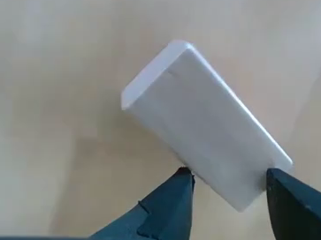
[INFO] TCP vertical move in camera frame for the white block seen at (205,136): Up
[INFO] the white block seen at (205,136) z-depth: 9 centimeters
